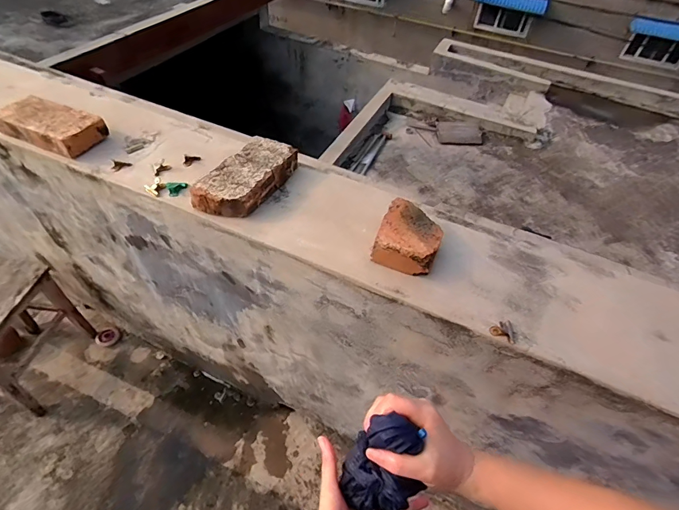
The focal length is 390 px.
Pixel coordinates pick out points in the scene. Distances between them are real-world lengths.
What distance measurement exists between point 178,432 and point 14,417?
1.886 ft

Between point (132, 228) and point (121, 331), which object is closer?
point (132, 228)

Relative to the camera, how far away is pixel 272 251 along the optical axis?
0.739 meters

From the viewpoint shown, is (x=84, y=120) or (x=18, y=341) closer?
(x=84, y=120)

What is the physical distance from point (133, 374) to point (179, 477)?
0.452m

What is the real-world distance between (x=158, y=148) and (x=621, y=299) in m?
0.996

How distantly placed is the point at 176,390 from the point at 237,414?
258 mm

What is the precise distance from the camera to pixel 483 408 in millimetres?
797

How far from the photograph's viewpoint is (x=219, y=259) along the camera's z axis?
0.854 meters

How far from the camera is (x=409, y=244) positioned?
678mm

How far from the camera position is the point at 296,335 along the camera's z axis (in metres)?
0.956

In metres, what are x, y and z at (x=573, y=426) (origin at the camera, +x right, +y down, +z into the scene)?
(0.426, 0.311, 0.700)

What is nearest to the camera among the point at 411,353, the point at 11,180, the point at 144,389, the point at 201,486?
the point at 411,353

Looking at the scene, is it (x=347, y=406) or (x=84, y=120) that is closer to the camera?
(x=84, y=120)

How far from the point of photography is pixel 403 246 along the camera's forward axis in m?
0.672

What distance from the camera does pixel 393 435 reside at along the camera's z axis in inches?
14.02

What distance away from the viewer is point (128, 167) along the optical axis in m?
0.848

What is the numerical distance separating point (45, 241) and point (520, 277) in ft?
4.660

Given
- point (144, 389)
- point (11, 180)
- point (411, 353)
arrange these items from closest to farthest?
point (411, 353) < point (11, 180) < point (144, 389)

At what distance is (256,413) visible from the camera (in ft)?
4.788

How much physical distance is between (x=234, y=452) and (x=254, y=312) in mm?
699

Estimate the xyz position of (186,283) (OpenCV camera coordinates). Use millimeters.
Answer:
(-407, 76, 1034)

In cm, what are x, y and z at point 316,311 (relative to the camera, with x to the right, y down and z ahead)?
(-4.9, 11.8, 81.6)
